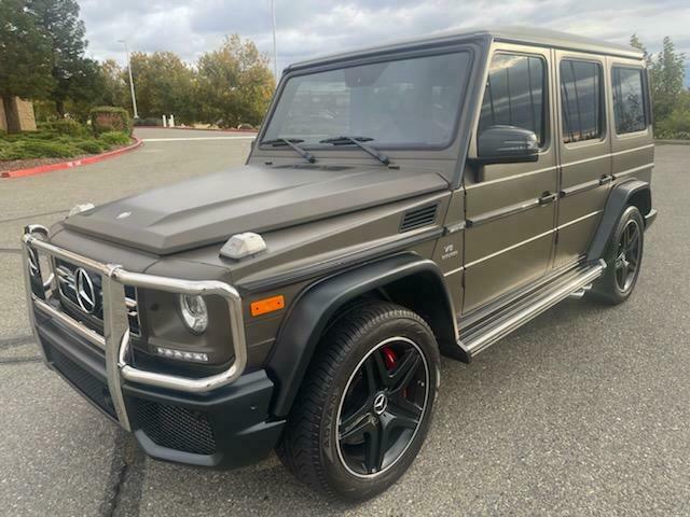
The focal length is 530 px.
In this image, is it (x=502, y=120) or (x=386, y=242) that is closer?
(x=386, y=242)

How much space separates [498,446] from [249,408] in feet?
4.66

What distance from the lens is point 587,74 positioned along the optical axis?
3746mm

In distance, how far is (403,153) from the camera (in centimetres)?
282

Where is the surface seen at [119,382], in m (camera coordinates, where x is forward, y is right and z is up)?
(1.93, -0.82, -0.45)

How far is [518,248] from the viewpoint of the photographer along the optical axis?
3.17 meters

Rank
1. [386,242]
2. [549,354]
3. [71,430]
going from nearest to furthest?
1. [386,242]
2. [71,430]
3. [549,354]

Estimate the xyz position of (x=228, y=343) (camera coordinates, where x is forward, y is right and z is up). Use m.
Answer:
(1.84, -0.41, -0.30)

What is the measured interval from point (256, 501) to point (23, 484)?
1.12 metres

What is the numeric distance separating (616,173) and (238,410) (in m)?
3.58

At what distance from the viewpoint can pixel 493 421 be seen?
9.40ft

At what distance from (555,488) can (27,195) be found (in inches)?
426

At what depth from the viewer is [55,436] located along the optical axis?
9.25 feet

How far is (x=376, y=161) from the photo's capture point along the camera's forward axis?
288 cm

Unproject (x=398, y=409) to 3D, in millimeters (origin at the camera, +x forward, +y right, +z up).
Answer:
(2453, 248, -703)

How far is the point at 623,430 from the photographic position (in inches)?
108

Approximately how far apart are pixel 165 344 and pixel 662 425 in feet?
8.34

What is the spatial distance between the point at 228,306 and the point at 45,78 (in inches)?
896

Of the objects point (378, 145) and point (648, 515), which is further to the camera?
point (378, 145)

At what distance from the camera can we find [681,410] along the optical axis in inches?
115

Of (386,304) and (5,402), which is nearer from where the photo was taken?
(386,304)

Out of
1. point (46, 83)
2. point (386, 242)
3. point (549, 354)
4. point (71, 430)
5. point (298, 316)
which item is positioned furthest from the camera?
point (46, 83)

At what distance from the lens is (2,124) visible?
24266 mm
